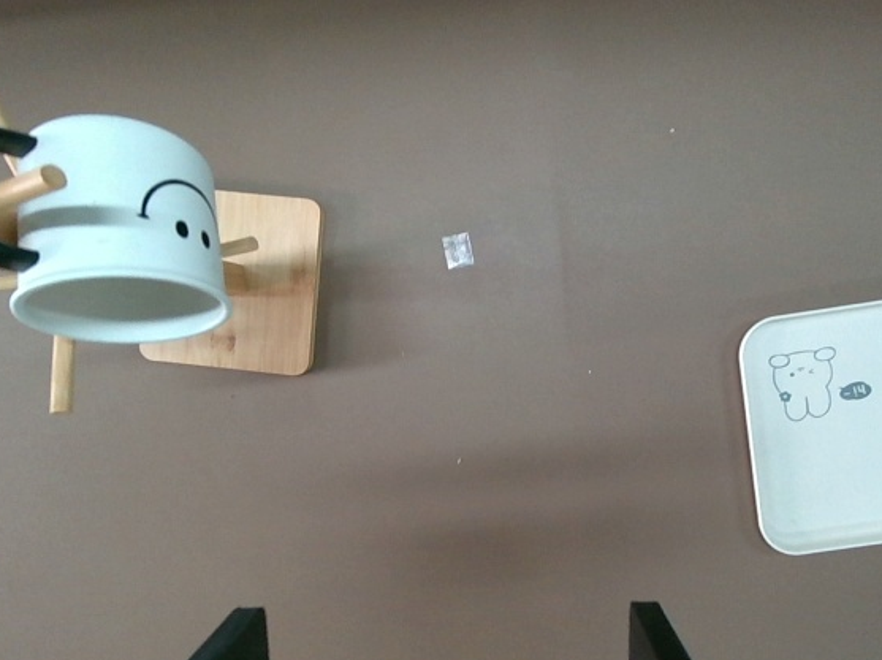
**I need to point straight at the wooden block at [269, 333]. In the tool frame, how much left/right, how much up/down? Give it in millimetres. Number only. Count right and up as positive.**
(-191, 76)

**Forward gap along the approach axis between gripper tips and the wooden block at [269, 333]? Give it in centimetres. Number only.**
40

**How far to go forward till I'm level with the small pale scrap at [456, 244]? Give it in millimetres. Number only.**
402

